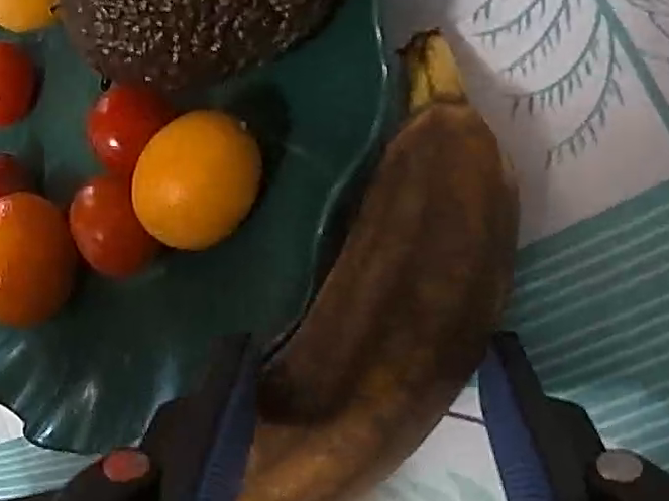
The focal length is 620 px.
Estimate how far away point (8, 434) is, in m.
0.22
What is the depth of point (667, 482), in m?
0.07
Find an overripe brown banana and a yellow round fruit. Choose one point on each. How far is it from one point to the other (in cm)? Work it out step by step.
Overripe brown banana: pixel (399, 323), depth: about 10.7 cm
Yellow round fruit: pixel (197, 177), depth: about 14.1 cm
Offset across the image: about 5.3 cm
Depth offset = 14.1 - 10.7 = 3.4 cm
Straight-line distance = sqrt(offset across the image^2 + depth offset^2) = sqrt(5.3^2 + 3.4^2) = 6.3 cm
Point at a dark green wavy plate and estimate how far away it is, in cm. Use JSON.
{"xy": [85, 377], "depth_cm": 17.9}
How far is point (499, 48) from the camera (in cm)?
13.8
